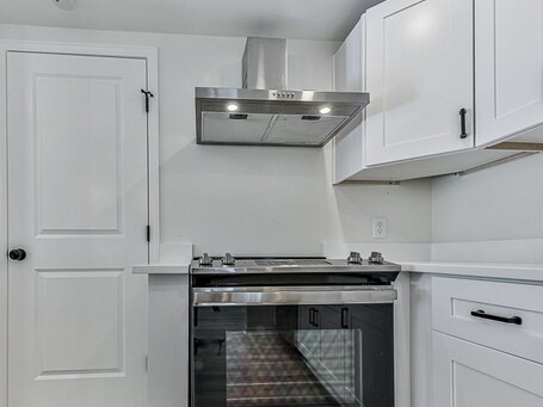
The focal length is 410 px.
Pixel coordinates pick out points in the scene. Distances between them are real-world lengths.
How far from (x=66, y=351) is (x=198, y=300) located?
1.21 m

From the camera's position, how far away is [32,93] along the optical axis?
2.20 meters

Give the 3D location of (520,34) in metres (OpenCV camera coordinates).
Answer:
(0.81, -0.55, 1.38)

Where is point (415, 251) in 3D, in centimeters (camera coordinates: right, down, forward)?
(81, 27, 230)

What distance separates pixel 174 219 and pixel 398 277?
1.22 meters

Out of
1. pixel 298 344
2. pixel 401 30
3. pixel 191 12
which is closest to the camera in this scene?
pixel 298 344

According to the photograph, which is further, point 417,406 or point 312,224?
point 312,224

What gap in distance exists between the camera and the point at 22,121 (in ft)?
7.16

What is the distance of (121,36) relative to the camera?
2285 mm

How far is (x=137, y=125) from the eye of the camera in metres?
2.25

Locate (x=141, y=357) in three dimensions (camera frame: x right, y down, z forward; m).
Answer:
(-0.70, 0.83, 2.16)

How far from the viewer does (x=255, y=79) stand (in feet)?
6.57

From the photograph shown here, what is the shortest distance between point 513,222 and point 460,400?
0.83 metres

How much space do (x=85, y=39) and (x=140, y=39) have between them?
29cm

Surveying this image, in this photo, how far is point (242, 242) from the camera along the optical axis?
7.33ft

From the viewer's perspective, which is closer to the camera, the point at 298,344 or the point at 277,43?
the point at 298,344

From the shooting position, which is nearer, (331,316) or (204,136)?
(331,316)

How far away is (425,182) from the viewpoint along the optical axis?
7.77ft

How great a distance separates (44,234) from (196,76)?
117 cm

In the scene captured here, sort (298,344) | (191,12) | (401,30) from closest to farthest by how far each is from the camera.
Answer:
(298,344)
(401,30)
(191,12)

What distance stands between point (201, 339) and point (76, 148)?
54.4 inches

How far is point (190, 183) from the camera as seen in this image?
2.24 m

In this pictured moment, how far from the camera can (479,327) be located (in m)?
1.19
